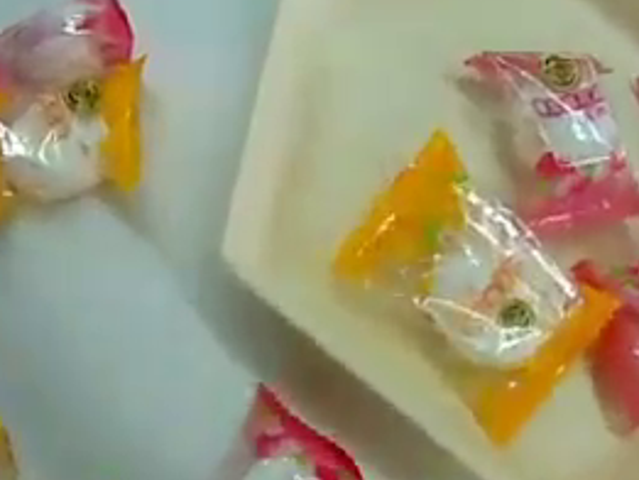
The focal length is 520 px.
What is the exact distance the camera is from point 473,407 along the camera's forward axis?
122 millimetres

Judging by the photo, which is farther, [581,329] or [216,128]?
[216,128]

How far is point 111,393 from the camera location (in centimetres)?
13.0

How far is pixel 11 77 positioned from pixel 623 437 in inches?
8.71

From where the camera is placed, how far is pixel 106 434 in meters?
0.125

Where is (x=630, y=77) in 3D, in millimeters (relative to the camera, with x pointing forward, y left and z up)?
(170, -124, 65)

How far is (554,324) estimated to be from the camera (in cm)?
11.6

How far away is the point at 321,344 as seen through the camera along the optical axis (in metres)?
0.104

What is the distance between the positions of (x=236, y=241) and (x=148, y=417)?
0.058 metres

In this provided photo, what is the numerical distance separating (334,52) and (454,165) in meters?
0.058

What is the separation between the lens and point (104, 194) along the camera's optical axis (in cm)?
15.1

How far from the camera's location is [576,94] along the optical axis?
13.6 centimetres

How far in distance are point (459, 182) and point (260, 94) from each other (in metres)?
0.055

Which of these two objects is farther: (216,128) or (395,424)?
(216,128)

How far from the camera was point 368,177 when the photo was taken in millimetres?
150

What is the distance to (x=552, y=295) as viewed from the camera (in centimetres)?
11.7

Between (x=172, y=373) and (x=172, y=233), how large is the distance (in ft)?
0.134

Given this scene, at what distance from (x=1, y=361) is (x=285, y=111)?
110 mm

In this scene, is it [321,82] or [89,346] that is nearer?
[89,346]

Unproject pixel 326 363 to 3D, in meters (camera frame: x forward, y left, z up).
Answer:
(0.136, -0.002, -0.033)

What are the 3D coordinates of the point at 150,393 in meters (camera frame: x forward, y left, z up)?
(0.130, 0.045, -0.042)
